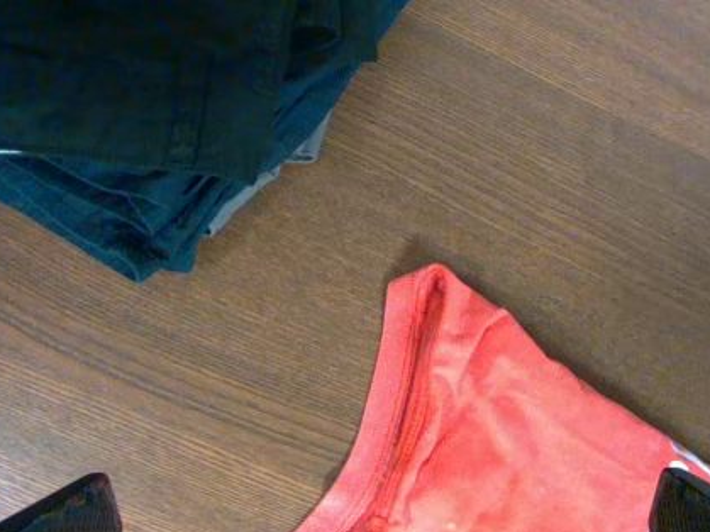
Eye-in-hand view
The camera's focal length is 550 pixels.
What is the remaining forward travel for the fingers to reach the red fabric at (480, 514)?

About 14.9 centimeters.

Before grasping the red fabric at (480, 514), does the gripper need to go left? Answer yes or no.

No.

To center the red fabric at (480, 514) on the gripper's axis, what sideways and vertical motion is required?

Right: 5.0 centimeters and down: 16.1 centimeters.

